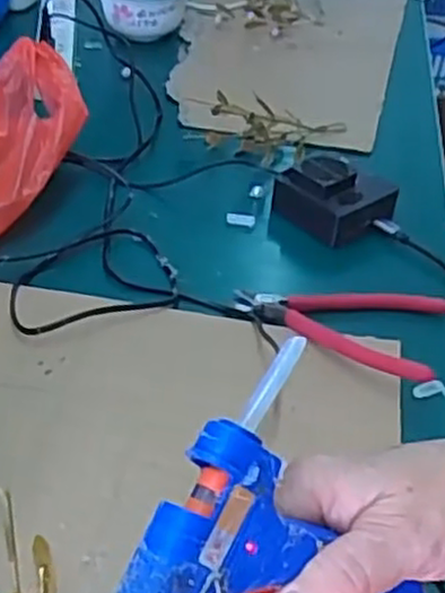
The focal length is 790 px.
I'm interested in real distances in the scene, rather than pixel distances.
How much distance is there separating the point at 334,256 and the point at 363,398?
0.533ft

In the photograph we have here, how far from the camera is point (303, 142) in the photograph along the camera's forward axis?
77.5 centimetres

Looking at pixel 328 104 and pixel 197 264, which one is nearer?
pixel 197 264

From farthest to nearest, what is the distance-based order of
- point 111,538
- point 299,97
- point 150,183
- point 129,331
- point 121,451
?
point 299,97 > point 150,183 > point 129,331 > point 121,451 > point 111,538

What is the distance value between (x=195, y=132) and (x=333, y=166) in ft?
0.580

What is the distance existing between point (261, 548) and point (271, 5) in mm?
831

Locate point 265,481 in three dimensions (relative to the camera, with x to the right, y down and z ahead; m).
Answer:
(0.015, 0.064, 0.272)

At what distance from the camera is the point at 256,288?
59.6cm

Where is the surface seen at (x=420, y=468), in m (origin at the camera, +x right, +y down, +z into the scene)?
(0.072, 0.063, 0.293)

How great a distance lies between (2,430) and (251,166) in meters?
0.343

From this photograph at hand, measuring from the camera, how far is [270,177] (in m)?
0.700

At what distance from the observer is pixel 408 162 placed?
1.045 m

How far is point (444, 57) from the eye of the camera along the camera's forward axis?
74.06 inches

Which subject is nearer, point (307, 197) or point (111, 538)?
point (111, 538)

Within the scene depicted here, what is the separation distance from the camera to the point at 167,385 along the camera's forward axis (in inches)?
20.10

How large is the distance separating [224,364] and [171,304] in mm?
72

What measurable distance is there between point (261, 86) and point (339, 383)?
0.558m

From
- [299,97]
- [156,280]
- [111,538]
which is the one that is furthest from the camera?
[299,97]

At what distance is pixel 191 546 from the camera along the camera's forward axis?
0.255 meters

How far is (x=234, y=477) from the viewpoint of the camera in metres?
0.266

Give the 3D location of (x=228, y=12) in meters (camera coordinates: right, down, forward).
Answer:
(0.006, -0.355, 1.011)

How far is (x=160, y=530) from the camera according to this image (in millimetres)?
259

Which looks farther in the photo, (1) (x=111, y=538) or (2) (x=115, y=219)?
(2) (x=115, y=219)
